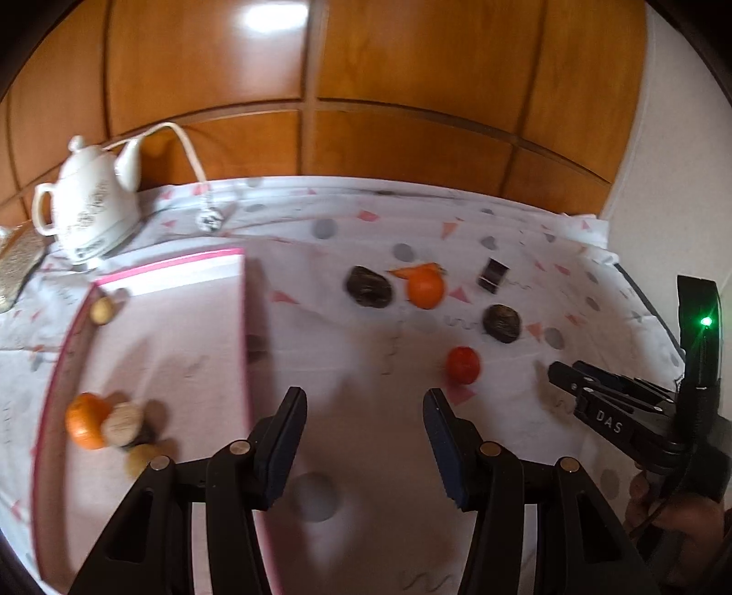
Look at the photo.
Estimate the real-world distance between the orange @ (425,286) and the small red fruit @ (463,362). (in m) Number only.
0.083
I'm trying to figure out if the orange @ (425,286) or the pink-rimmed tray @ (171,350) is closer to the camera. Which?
pink-rimmed tray
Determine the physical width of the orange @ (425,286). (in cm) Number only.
3.5
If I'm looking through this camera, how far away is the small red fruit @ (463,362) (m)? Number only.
0.201
